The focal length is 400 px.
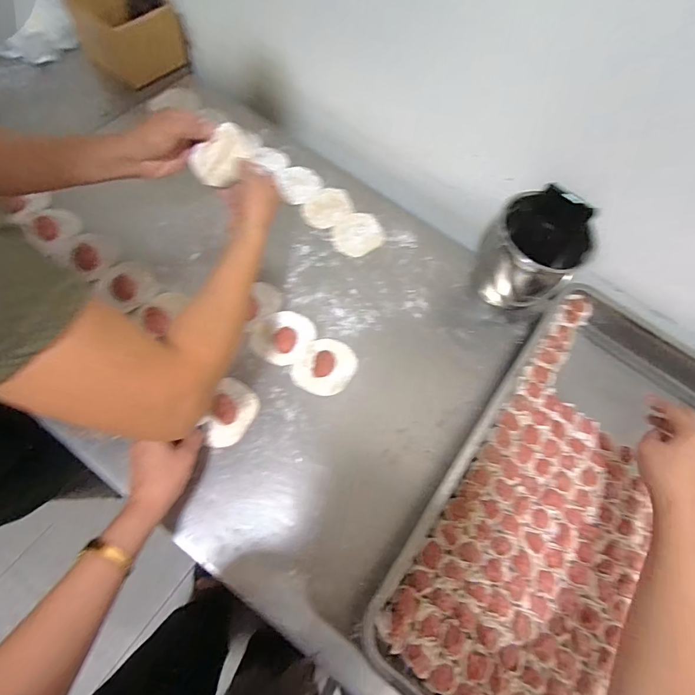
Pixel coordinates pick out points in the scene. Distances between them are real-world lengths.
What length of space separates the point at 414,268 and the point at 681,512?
17.59 inches

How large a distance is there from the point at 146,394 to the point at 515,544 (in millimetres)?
442

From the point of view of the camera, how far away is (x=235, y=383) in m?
0.546

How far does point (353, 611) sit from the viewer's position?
46.4cm

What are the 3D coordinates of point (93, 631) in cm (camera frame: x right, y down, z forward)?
(-21.0, 23.5, 33.2)

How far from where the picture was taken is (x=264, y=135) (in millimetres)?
743

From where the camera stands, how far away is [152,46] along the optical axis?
2.281 feet

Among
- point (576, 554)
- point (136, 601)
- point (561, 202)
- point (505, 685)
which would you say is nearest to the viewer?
point (505, 685)

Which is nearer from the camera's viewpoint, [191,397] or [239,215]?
[191,397]

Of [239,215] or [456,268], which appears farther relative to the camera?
[456,268]

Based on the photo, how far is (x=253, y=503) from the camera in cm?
49.4

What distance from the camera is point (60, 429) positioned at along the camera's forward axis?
485mm

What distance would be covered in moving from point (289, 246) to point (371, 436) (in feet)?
1.081

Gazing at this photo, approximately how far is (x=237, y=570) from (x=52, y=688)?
0.192 m

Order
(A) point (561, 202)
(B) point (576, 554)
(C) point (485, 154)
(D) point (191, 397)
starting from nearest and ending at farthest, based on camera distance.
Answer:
(D) point (191, 397) < (B) point (576, 554) < (A) point (561, 202) < (C) point (485, 154)

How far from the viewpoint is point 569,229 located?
22.59 inches

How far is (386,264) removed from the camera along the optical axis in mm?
657

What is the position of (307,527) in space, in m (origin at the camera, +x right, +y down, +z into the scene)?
(-0.050, 0.222, 0.494)

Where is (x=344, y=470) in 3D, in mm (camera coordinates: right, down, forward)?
(-3, 160, 520)

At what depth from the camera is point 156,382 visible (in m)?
0.336

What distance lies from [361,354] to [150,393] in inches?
12.18

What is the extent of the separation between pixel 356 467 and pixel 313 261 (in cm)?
32.6

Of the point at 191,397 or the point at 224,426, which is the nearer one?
the point at 191,397
